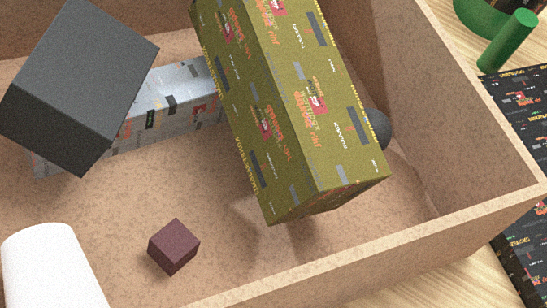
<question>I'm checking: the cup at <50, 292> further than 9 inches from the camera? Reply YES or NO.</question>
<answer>YES</answer>
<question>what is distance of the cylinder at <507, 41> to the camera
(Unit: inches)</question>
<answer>It's 25.1 inches away.</answer>
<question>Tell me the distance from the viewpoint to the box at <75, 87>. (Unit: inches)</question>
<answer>16.5 inches.</answer>
